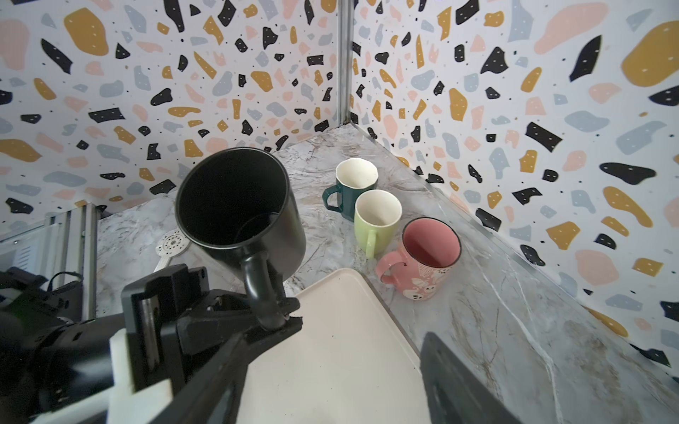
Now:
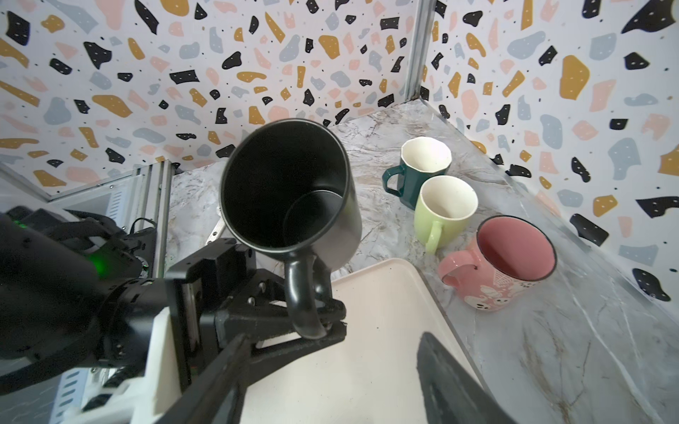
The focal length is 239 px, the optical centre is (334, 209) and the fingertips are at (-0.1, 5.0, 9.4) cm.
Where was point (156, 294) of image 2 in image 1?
[102, 329]
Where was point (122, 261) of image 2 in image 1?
[44, 312]
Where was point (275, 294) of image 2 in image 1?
[231, 306]
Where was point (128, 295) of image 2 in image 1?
[66, 337]
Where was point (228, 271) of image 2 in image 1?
[183, 290]
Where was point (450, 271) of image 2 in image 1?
[385, 271]
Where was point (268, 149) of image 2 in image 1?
[216, 175]
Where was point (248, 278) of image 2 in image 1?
[203, 297]
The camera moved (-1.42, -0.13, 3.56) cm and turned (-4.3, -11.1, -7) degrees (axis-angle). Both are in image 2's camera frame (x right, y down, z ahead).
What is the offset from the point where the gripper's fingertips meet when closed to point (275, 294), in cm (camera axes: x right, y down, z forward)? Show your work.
Same point in image 1: (231, 306)
Lens distortion: small, but non-square pixels can throw off triangulation
Depth by eye ≈ 18.9 cm
Right of the camera ≈ -4.6 cm
Down from the camera ≈ 6.3 cm
Offset = (right, down, depth) − fingertips = (-4.6, 6.3, 18.9) − (-0.1, 5.0, 9.4) = (-4.5, 1.3, 9.5) cm
Is that point where the fingertips would close? no
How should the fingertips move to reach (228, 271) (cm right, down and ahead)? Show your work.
Same point in image 1: (183, 290)
Lens distortion: small, but non-square pixels can throw off triangulation
Depth by eye ≈ 16.7 cm
Right of the camera ≈ -7.4 cm
Down from the camera ≈ 4.1 cm
Offset = (right, down, depth) − fingertips = (-7.4, 4.1, 16.7) − (-0.1, 5.0, 9.4) = (-7.3, -0.9, 7.3) cm
Is that point where the fingertips would close? no
